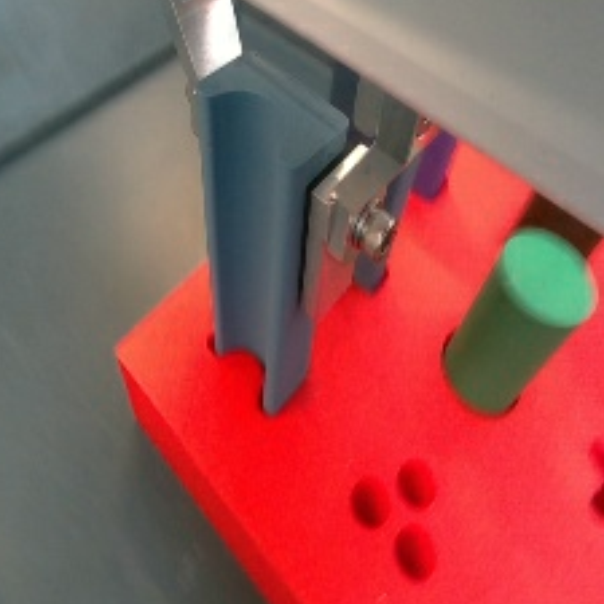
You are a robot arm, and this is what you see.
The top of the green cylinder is 99 mm above the table.
